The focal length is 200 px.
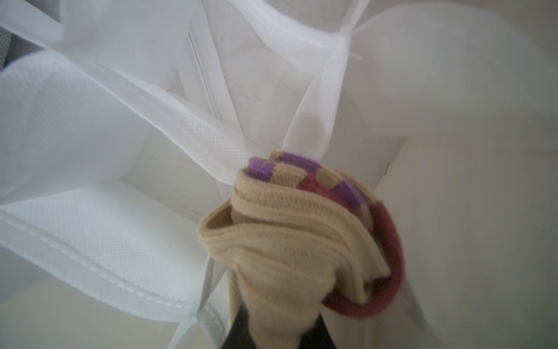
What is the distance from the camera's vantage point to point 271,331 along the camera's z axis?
0.055m

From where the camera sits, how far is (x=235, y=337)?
55mm

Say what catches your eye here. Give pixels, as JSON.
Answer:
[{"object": "rolled tan sock", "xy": [287, 241]}]

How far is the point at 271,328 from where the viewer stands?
55 mm
